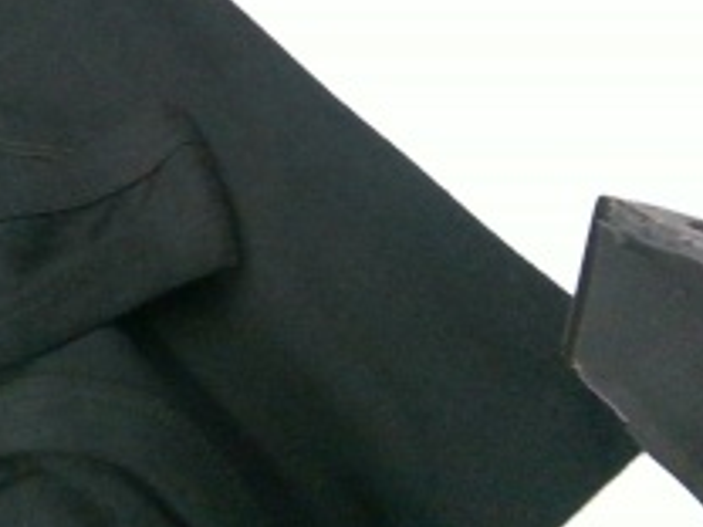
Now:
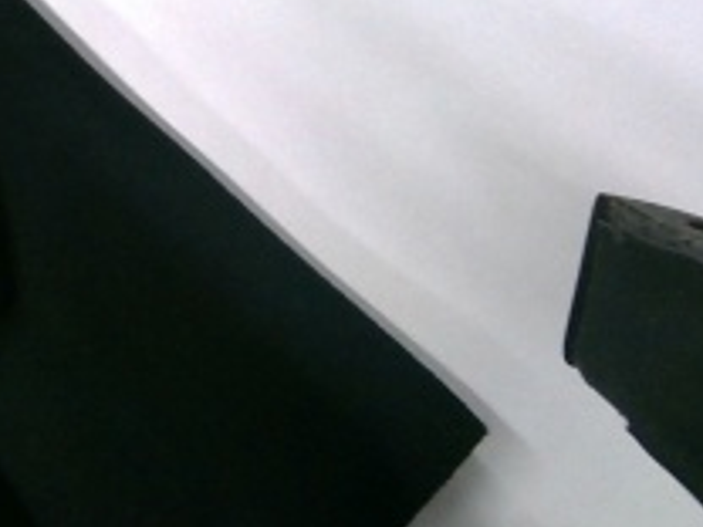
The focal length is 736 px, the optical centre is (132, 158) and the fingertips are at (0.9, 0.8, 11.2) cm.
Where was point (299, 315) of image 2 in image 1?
[497, 286]
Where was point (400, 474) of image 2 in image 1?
[604, 430]
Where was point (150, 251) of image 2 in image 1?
[358, 225]
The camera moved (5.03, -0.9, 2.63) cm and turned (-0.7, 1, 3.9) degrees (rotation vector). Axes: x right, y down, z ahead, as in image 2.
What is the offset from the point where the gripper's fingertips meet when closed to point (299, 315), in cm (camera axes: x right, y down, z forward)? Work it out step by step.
Same point in image 1: (497, 286)
Lens distortion: small
Without the rotation = (497, 286) rotated by (0.7, -1, -3.9) degrees = (488, 251)
Shift in x = 488 − 299 = 189 px
Pixels from centre = 488 − 132 = 356 px
Depth = (focal length × move right − pixels from centre × move ahead) ÷ shift = (736 × 5.03 − 356 × 2.63) ÷ 189 = (3702.08 − 936.28) ÷ 189 = 2765.8 ÷ 189 = 14.6 cm
Right of the camera = (x − centre x) × depth ÷ focal length = (299 − 132) × 14.6 ÷ 736 = 3.3 cm
Down from the camera = (y − centre y) × depth ÷ focal length = (315 − 158) × 14.6 ÷ 736 = 3.1 cm
Offset = (right, down, depth) − fingertips = (3.3, 3.1, 14.6) − (0.9, 0.8, 11.2) = (2.4, 2.3, 3.4) cm
Would closing now pinch that exact spot? no
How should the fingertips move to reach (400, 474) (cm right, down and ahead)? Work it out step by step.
Same point in image 1: (604, 430)
Lens distortion: small
Without the rotation = (604, 430) rotated by (0.7, -1, -3.9) degrees = (601, 385)
Shift in x = 601 − 400 = 201 px
Pixels from centre = 601 − 132 = 469 px
Depth = (focal length × move right − pixels from centre × move ahead) ÷ shift = (736 × 5.03 − 469 × 2.63) ÷ 201 = (3702.08 − 1233.47) ÷ 201 = 2468.61 ÷ 201 = 12.3 cm
Right of the camera = (x − centre x) × depth ÷ focal length = (400 − 132) × 12.3 ÷ 736 = 4.5 cm
Down from the camera = (y − centre y) × depth ÷ focal length = (474 − 158) × 12.3 ÷ 736 = 5.3 cm
Offset = (right, down, depth) − fingertips = (4.5, 5.3, 12.3) − (0.9, 0.8, 11.2) = (3.6, 4.5, 1.1) cm
Would closing now pinch that exact spot? no
